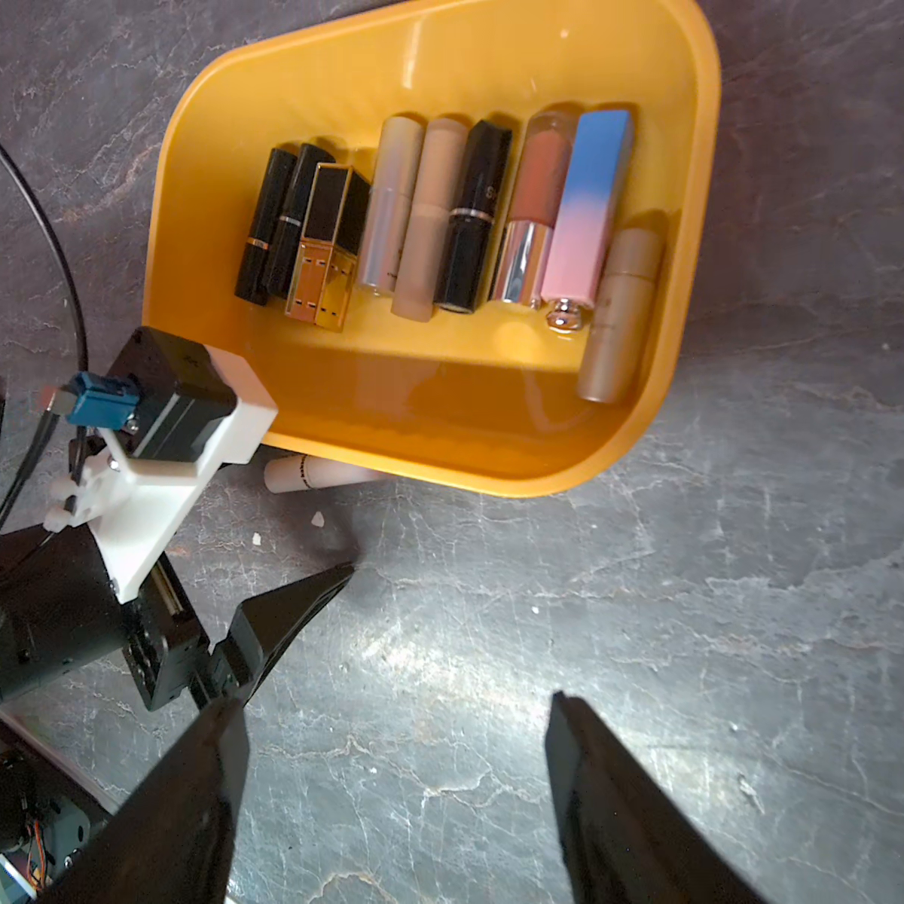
How far sideways, vertically and forward or back is the lipstick at (282, 161) from the tool tip?
(A) left by 0.062 m, down by 0.092 m, forward by 0.251 m
(B) right by 0.062 m, up by 0.092 m, forward by 0.251 m
(C) right by 0.062 m, down by 0.092 m, forward by 0.251 m
(D) left by 0.062 m, up by 0.092 m, forward by 0.251 m
=> (D)
